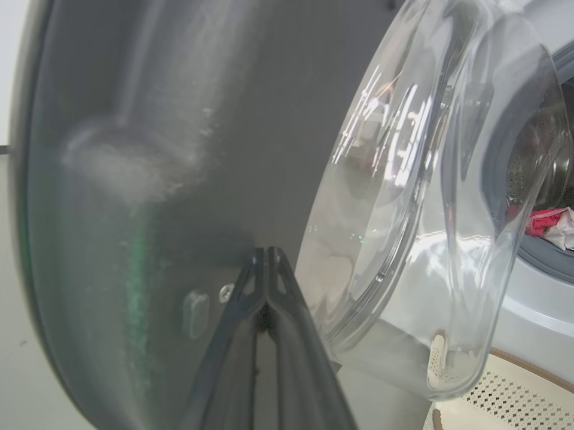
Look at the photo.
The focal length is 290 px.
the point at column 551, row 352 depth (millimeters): 472
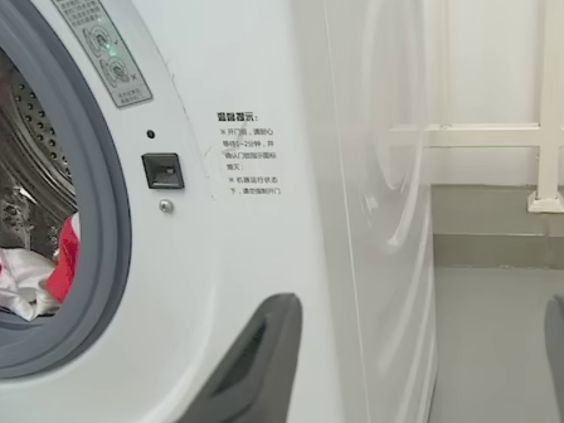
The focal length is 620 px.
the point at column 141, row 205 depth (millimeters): 415
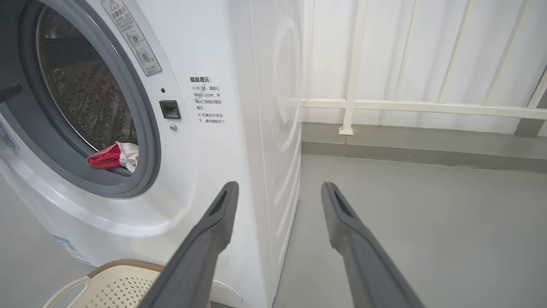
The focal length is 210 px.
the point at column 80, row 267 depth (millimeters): 620
